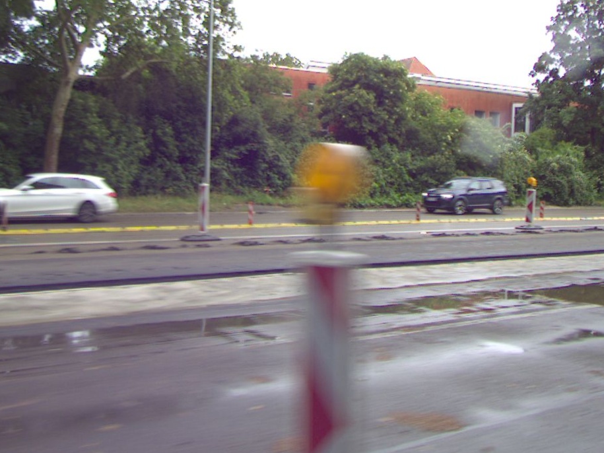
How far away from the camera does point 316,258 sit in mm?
2186

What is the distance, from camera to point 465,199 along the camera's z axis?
101ft

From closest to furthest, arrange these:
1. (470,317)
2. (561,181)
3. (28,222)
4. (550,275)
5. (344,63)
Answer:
(470,317) → (550,275) → (28,222) → (344,63) → (561,181)

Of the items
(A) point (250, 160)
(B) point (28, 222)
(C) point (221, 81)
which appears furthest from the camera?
(A) point (250, 160)

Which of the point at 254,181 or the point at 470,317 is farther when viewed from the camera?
the point at 254,181

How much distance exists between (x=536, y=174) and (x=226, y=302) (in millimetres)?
36911

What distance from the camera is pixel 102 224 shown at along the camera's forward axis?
649 inches

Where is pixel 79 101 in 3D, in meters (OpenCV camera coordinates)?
(-9.91, -5.34, 27.82)

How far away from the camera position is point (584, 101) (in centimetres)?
4956

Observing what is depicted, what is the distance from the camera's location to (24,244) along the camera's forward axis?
11538 millimetres

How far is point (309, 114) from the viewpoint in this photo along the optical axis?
33226 mm

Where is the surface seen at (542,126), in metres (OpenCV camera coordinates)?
(15.20, -6.18, 43.07)

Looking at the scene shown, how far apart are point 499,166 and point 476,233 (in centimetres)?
2166

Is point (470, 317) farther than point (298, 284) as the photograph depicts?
No

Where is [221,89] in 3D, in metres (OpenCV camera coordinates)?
(-3.52, -5.67, 27.58)

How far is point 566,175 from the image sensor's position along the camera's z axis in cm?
4104

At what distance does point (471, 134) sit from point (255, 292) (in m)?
29.6

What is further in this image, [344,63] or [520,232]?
[344,63]

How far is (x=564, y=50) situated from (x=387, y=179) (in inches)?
741

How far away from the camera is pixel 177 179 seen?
2657 centimetres

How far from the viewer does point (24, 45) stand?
27.7 meters

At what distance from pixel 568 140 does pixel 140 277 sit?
39885 mm

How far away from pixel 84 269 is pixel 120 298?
141 cm
